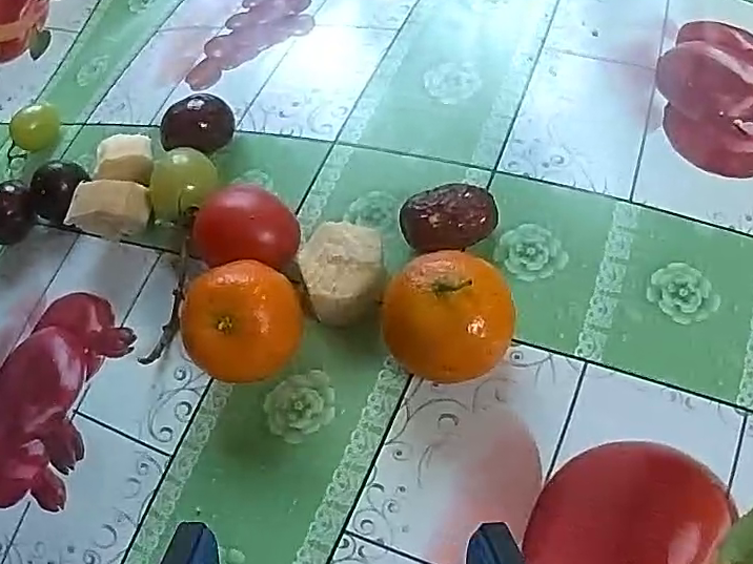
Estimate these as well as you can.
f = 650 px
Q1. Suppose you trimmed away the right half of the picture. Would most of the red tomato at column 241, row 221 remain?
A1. Yes.

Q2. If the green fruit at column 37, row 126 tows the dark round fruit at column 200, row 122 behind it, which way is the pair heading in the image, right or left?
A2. Left.

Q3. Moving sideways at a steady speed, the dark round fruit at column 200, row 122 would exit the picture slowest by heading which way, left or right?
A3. Right.

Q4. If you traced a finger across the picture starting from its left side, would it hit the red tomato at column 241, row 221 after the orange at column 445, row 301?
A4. No.

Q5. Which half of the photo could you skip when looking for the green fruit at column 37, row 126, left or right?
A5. Right.

